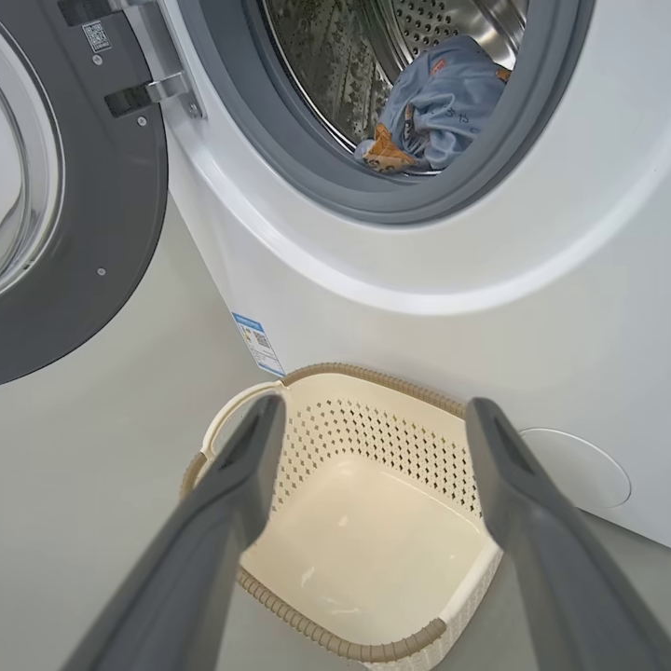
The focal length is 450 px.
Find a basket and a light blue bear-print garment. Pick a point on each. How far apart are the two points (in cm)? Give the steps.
Basket: at (372, 557), depth ≈ 45.2 cm
Light blue bear-print garment: at (450, 85), depth ≈ 38.8 cm
Gap in the image plane ≈ 44.5 cm
Depth gap = 45.2 - 38.8 = 6.4 cm
Distance = sqrt(gap in the image plane^2 + depth gap^2) = sqrt(44.5^2 + 6.4^2) = 45.0 cm
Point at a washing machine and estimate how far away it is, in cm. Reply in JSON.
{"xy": [574, 278], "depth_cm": 27.6}
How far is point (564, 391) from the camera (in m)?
0.336
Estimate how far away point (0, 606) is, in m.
0.473
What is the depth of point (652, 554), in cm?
37.9
